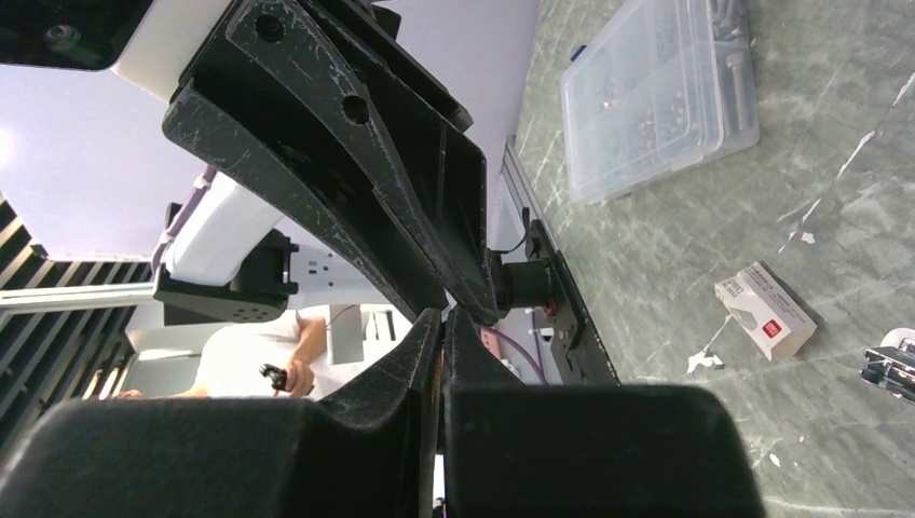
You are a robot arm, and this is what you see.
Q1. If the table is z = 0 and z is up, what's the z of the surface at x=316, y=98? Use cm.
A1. Around 25.6 centimeters

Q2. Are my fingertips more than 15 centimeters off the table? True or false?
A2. True

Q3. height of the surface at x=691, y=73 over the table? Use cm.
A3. Around 3.9 centimeters

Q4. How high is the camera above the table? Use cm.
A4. Around 24.1 centimeters

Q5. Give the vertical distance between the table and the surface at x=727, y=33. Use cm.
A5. Around 1.9 centimeters

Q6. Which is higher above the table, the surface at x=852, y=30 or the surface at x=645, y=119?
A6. The surface at x=645, y=119

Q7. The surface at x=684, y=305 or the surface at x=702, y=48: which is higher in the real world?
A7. The surface at x=702, y=48

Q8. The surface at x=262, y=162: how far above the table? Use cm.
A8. Around 27.6 centimeters

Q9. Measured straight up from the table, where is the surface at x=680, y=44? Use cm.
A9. Around 4.0 centimeters

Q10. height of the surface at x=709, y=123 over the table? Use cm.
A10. Around 3.6 centimeters

